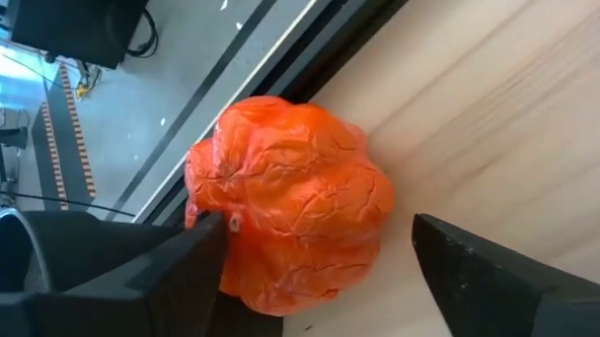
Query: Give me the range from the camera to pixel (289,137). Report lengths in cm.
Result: Approximately 9.6 cm
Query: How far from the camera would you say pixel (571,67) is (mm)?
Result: Approximately 98 mm
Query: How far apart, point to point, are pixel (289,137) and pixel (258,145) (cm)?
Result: Approximately 1.0 cm
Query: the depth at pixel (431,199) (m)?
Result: Approximately 0.120 m
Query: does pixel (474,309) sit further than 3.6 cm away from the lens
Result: Yes
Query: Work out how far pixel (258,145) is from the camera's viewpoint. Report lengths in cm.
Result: Approximately 9.7 cm
